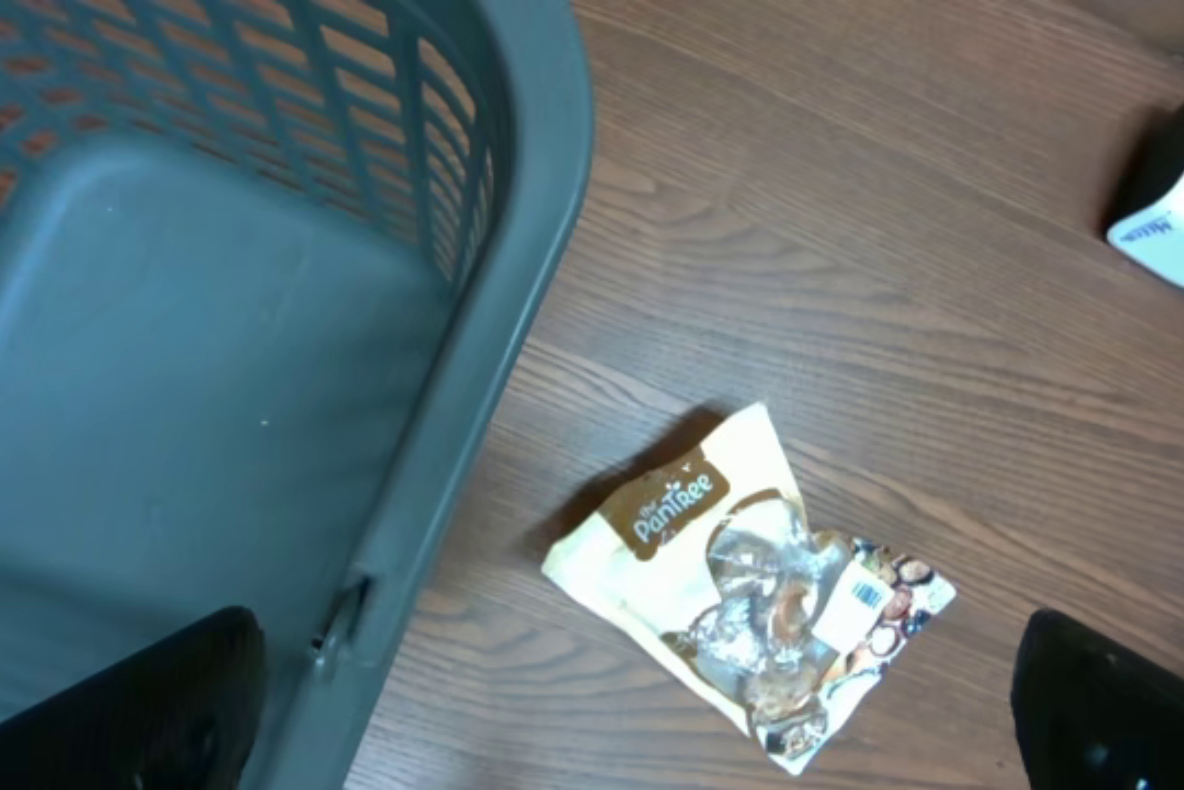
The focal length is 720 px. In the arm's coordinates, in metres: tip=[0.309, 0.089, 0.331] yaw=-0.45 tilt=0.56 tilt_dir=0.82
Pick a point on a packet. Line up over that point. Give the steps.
Packet: at (770, 606)
Spot straight below the gripper: (525, 495)
Gap right in the picture ≈ 0.141 m
Gap up in the picture ≈ -0.063 m
Picture right, in the arm's axes = (cos(yaw), sin(yaw)) = (cos(-0.45), sin(-0.45)) = (0.900, -0.435)
Picture up, in the arm's axes = (-sin(yaw), cos(yaw)) = (0.435, 0.900)
Move = gap right × picture right + gap up × picture up = 0.141 × (0.900, -0.435) + (-0.063) × (0.435, 0.900) = (0.099, -0.118) m
Goal = tip + move = (0.309, 0.089) + (0.099, -0.118) = (0.408, -0.029) m
Distance to move = √(0.099² + (-0.118)²) = 0.154 m
Lined up already (within 0.02 m)? 0.154 ≥ 0.02, so no
